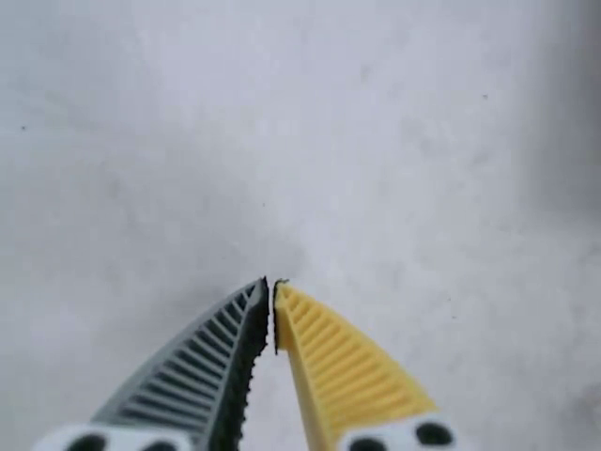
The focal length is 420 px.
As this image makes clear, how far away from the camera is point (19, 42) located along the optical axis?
0.455 feet

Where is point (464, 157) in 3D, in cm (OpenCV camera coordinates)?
(5.4, -2.4, 14.2)

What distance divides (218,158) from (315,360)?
0.243 ft

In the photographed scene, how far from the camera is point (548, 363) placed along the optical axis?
0.474ft

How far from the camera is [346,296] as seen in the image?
5.59 inches

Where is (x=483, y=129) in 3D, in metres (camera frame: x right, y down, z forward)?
(0.061, -0.033, 0.142)

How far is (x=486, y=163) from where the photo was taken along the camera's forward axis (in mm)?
142

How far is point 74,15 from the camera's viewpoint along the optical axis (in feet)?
0.455

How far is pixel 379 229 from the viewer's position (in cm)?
14.2

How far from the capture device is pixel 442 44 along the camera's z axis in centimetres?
14.1

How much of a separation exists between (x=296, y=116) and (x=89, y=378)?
0.361ft

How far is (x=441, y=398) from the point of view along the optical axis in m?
0.144

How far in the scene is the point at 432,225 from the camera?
0.467ft

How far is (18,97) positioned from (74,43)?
0.084 ft

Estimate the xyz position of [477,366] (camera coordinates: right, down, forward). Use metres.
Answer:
(0.059, 0.047, 0.144)

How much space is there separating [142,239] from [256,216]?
38mm

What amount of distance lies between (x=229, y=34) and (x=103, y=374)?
0.119 metres

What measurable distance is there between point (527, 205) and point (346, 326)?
8.0 centimetres
